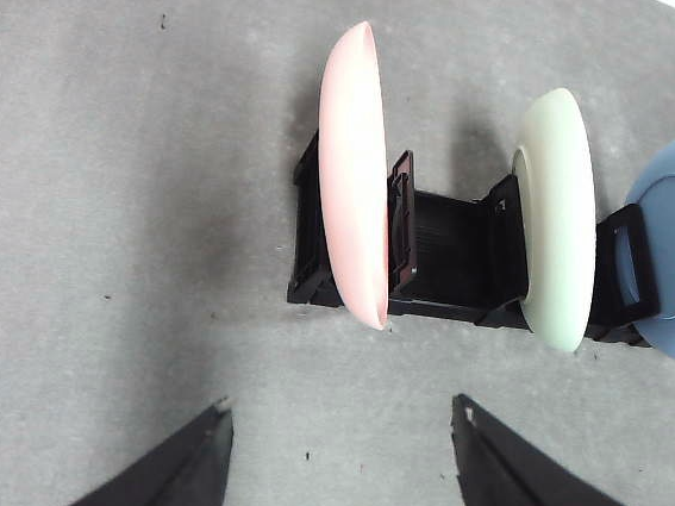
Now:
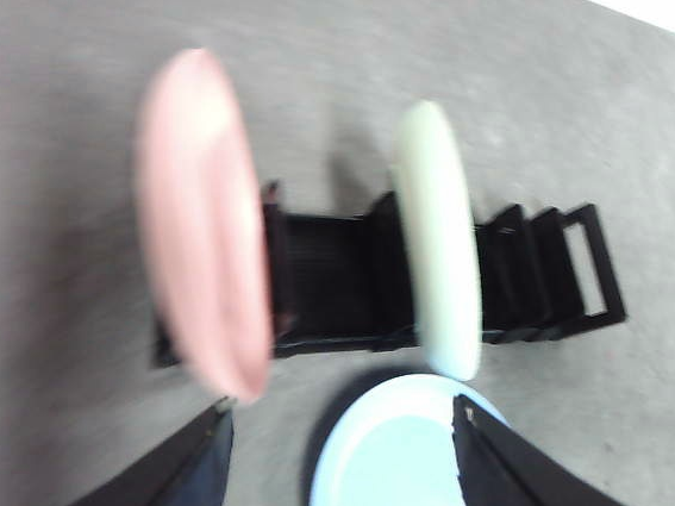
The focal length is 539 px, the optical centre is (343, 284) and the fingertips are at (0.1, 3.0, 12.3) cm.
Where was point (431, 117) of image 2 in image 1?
[566, 101]
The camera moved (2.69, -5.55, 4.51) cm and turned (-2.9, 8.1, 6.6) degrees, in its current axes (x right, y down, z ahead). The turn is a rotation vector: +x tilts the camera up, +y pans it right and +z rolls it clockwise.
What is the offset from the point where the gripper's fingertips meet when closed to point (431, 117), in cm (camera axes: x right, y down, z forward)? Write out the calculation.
In image 1: (566, 101)
Lens distortion: small
Corrected for the turn = (566, 101) rotated by (2.9, -8.1, -6.6) degrees = (462, 59)
Parallax in y = 59 - 117 = -58 px
Pixels from centre = 59 - 284 = -225 px
Depth = (focal length * move down - pixels from centre * move ahead) / parallax = (539 * (-5.55) - (-225) * 4.51) / (-58) = (-2991.45 - (-1014.75)) / (-58) = -1976.7 / (-58) = 34.1 cm
Right of the camera = (x - centre x) * depth / focal length = (431 - 343) * 34.1 / 539 = 5.6 cm
Down from the camera = (y - centre y) * depth / focal length = (117 - 284) * 34.1 / 539 = -10.6 cm
From the fingertips = (right, down, depth) - fingertips = (5.6, -10.6, 34.1) - (0.1, 3.0, 12.3) = (5.5, -13.6, 21.8) cm
Between the fingers? no
